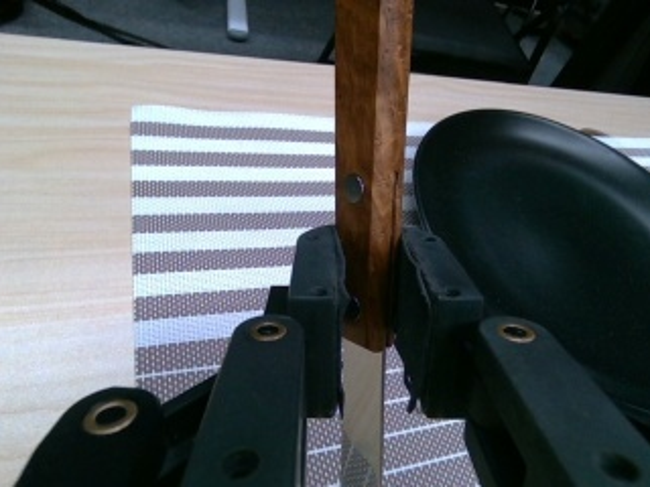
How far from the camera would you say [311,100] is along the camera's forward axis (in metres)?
0.304

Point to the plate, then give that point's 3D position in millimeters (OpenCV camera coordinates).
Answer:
[590,244], at (164, 1, 269)

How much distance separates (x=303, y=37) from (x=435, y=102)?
4.867 feet

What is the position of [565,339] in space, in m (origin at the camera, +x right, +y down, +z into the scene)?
(0.121, 0.049, 0.219)

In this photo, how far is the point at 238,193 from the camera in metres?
0.234

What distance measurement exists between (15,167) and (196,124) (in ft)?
0.305

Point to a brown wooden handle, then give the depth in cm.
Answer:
(370, 153), 8.9 cm

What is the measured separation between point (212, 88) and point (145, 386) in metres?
0.195

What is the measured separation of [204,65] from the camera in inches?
11.70

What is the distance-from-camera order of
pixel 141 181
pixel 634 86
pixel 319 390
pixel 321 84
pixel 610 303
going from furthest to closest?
pixel 634 86, pixel 321 84, pixel 610 303, pixel 141 181, pixel 319 390

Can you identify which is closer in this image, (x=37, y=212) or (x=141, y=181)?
(x=37, y=212)

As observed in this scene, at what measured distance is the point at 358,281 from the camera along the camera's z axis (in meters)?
0.101

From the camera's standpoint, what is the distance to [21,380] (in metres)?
0.155

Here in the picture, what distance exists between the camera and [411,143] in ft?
0.991

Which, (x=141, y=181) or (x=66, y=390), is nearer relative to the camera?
(x=66, y=390)

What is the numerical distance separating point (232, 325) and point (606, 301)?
0.672ft

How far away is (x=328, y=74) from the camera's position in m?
0.331

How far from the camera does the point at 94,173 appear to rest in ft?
0.716

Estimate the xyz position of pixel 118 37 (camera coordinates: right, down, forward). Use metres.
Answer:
(-0.640, -0.641, 1.370)
